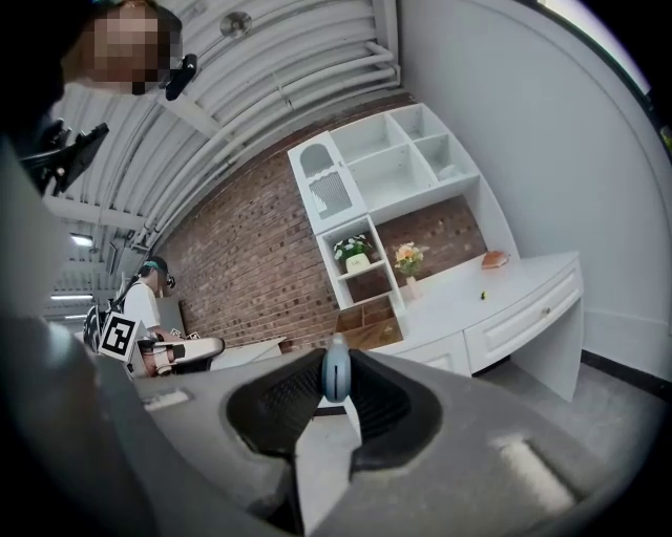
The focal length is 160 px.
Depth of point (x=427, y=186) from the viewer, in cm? Approximately 76.4 cm.
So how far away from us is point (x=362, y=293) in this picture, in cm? Approximately 106.2 cm.
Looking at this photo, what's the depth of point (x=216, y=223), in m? Approximately 1.431 m.
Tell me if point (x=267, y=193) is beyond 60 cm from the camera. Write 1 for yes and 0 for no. 1
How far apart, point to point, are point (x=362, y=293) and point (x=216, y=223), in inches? Approximately 65.1 in.
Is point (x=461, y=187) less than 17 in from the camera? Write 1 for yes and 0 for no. 0
